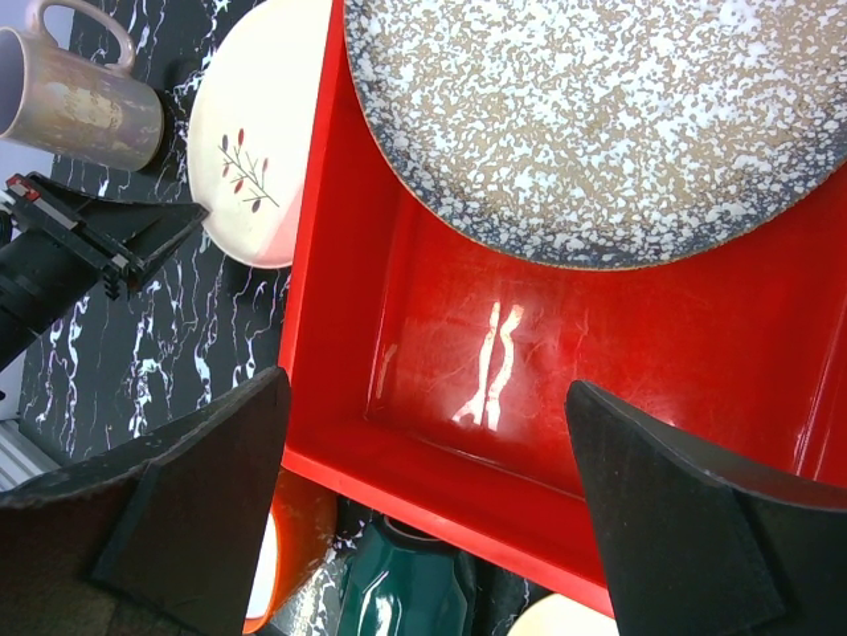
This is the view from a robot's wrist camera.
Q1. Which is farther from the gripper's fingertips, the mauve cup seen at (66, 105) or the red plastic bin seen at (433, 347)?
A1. The mauve cup

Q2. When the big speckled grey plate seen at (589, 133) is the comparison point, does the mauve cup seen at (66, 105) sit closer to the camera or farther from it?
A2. Farther

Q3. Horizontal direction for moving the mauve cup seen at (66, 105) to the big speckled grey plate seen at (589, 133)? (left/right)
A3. Right

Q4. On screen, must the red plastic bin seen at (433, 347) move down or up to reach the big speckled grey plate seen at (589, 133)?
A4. Up

